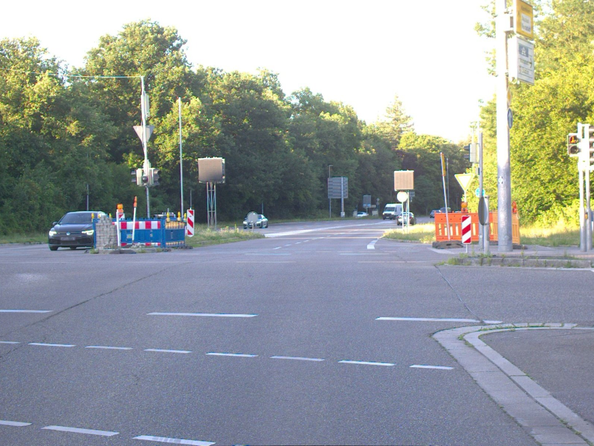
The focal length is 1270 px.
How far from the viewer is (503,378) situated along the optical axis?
1057 cm

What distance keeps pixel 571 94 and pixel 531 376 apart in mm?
54269

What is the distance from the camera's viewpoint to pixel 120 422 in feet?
28.4

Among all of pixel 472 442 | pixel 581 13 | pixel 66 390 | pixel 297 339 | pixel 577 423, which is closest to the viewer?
pixel 472 442

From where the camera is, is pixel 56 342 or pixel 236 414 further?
pixel 56 342

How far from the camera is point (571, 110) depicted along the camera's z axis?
2453 inches

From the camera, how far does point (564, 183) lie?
62.1 m

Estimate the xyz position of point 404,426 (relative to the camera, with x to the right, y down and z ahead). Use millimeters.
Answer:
(718, 1353, 8534)

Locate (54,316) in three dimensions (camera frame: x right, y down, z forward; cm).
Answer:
(-313, 120, 1649)

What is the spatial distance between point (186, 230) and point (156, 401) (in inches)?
1333

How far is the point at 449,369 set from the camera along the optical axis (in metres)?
11.0

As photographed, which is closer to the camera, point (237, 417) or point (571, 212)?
point (237, 417)

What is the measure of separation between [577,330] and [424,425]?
5981 millimetres

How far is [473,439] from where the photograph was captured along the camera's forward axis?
798 centimetres

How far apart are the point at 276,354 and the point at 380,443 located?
4.39 m

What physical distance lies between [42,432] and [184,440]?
1.00 metres

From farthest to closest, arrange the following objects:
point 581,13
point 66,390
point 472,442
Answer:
point 581,13, point 66,390, point 472,442

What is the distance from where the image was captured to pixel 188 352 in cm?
1225

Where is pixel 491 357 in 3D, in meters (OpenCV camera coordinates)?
(1.83, 1.25, 11.91)

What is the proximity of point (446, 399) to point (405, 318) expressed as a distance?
5815 mm

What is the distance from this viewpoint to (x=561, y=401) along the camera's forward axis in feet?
31.0

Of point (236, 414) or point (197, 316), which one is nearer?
point (236, 414)

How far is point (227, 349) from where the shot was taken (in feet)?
41.6
